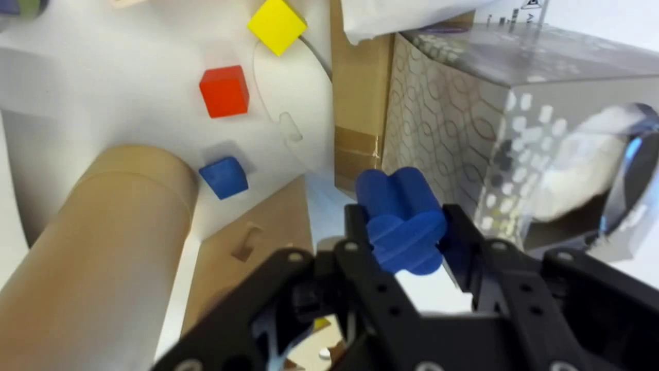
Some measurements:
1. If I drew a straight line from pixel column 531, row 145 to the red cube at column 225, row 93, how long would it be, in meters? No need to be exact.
0.21 meters
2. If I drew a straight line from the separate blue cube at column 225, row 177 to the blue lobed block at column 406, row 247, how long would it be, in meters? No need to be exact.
0.22 meters
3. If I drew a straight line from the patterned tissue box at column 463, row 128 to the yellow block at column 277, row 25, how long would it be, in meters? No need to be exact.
0.16 meters
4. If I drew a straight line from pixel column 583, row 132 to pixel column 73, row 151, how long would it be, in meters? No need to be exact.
0.36 meters
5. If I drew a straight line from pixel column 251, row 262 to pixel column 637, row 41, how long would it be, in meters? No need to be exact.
0.39 meters
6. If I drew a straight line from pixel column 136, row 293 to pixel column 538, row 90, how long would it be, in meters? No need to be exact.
0.23 meters
